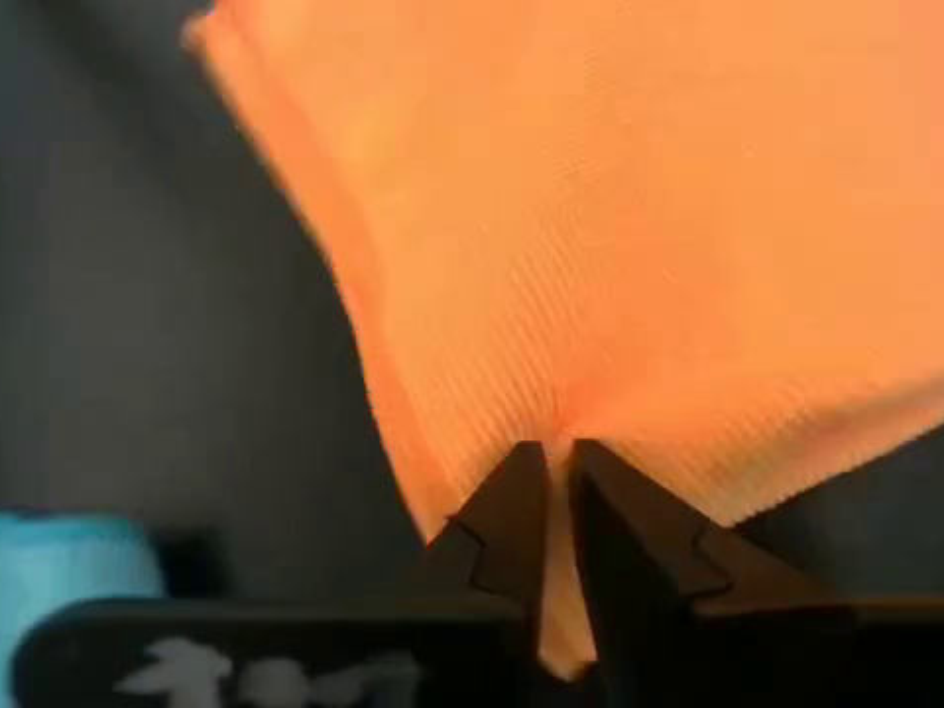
Question: how far r the fingers from the orange towel located at (707, 235)
A rough figure will do.
Answer: approximately 55 mm

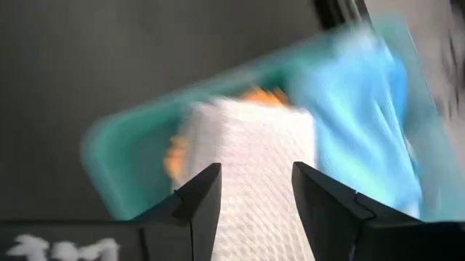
Question: how far r the fingers from the white towel located at (250, 167)
A rough figure will do.
Answer: approximately 62 mm

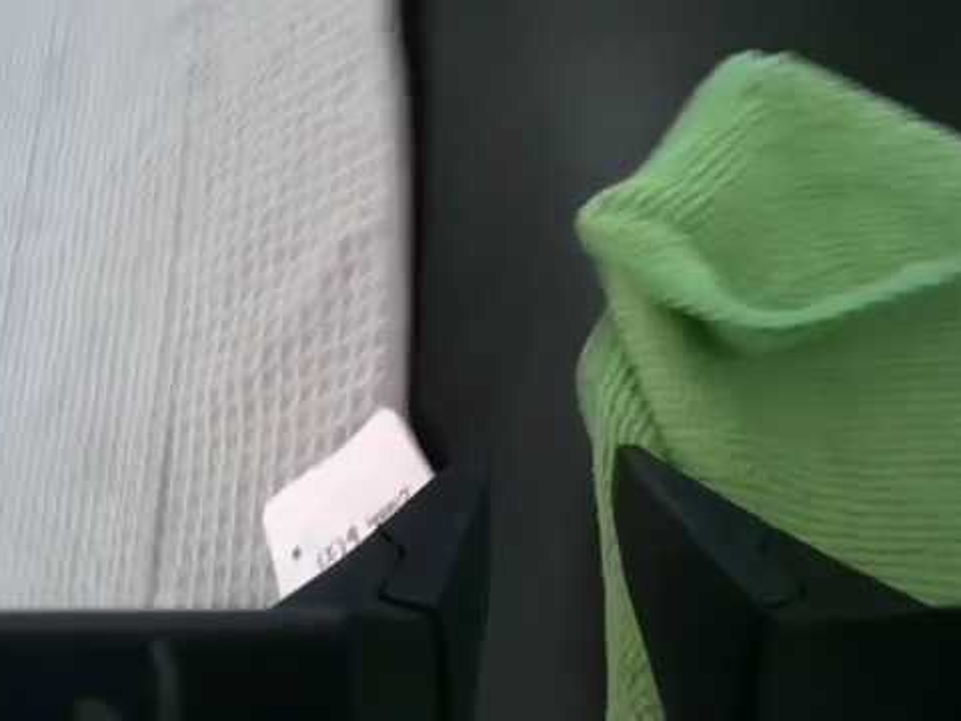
Question: how far r the fingers from the white tag located at (341, 499)
A rough figure will do.
Answer: approximately 71 mm

